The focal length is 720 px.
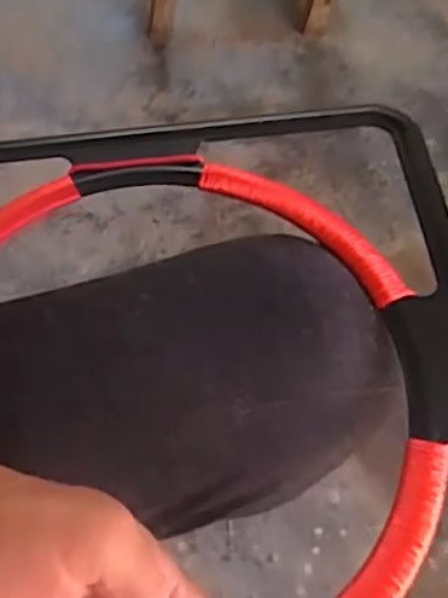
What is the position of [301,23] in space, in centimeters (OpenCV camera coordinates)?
(11.6, -42.3, 110.6)

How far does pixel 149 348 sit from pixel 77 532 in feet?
0.33

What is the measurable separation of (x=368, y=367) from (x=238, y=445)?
0.07 m

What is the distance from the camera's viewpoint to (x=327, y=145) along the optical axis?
3.531ft

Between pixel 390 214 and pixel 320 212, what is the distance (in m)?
0.62

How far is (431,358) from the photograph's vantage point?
364mm

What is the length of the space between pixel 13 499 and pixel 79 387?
6.8cm

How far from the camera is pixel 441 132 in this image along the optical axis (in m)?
1.08

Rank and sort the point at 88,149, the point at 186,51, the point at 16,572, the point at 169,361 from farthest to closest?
the point at 186,51, the point at 88,149, the point at 169,361, the point at 16,572

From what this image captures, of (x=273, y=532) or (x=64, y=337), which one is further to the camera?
(x=273, y=532)

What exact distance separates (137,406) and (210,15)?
2.923 feet

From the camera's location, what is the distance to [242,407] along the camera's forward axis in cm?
34.5

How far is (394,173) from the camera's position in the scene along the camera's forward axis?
3.326 feet

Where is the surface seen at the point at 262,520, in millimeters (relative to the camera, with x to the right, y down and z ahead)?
(35, 219, 753)

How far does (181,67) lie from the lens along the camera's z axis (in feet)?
3.45

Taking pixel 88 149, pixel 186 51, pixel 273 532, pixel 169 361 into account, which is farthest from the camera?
pixel 186 51

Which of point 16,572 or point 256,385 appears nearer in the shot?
point 16,572

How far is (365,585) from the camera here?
0.31 metres

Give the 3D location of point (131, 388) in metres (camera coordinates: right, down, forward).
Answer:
(-0.043, 0.041, 0.333)

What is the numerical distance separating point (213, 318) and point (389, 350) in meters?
0.09

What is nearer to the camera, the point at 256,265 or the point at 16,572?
the point at 16,572

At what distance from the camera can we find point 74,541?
0.26 meters

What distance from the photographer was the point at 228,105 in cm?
104.0
